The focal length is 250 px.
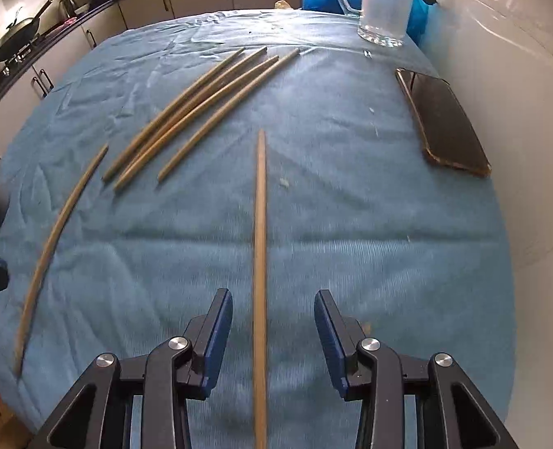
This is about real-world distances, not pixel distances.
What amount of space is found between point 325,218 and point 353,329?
0.088 metres

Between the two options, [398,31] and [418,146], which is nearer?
[418,146]

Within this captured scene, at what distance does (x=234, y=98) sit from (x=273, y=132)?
0.189ft

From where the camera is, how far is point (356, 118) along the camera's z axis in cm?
20.7

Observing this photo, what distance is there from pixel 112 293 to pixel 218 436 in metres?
0.113

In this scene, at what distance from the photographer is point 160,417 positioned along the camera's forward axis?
0.143 feet

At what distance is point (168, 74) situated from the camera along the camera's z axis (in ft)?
0.833

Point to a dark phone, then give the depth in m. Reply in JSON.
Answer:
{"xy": [445, 123], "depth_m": 0.198}

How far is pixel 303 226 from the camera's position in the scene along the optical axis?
16.0 centimetres

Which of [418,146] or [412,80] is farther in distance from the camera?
[412,80]

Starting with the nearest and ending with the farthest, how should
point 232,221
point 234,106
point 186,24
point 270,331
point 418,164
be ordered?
point 270,331
point 232,221
point 418,164
point 234,106
point 186,24

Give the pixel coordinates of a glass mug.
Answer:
(382, 1)

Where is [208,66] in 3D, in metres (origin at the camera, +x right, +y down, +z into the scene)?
(-0.082, -0.194, 0.255)

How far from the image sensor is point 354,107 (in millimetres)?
214

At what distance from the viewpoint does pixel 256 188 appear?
173mm

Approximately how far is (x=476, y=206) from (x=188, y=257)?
0.758ft

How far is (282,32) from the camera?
30.1 centimetres

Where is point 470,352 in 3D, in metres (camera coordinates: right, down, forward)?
(0.132, 0.085, 0.115)

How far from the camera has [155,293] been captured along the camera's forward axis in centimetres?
14.0
